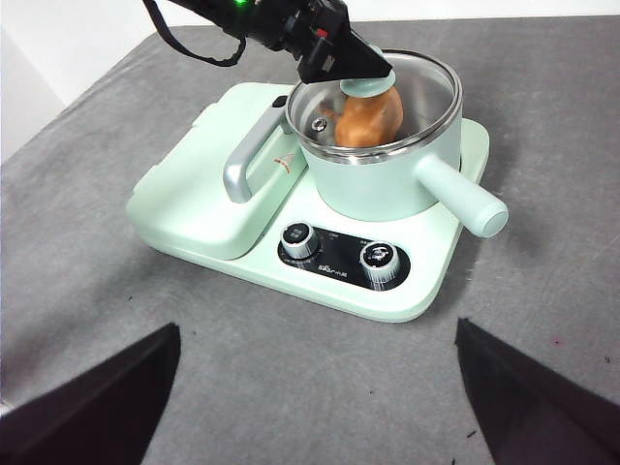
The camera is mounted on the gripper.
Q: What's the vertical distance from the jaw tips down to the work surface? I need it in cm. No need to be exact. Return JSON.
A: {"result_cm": 27}
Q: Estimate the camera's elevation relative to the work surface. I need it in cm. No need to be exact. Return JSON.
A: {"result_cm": 38}
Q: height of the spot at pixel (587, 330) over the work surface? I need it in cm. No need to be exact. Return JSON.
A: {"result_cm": 0}
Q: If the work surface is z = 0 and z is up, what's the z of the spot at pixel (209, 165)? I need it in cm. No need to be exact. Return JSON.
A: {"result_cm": 9}
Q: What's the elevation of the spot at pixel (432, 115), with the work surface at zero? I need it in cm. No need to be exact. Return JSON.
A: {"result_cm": 11}
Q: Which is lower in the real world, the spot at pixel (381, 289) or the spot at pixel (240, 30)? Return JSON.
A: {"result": "spot at pixel (381, 289)"}
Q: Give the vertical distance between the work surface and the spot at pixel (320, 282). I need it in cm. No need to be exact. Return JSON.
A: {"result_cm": 5}
